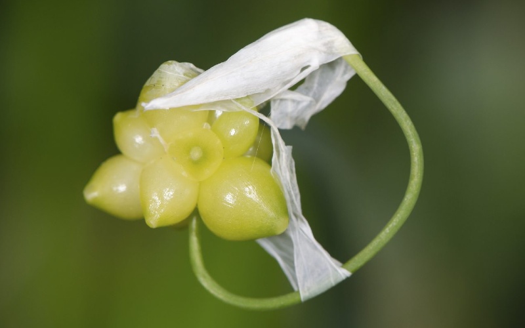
Grasp planning: width of the stem loop? Approximately 1.4 cm.
camera to the stem loop distance pls Roughly 4.6 cm.
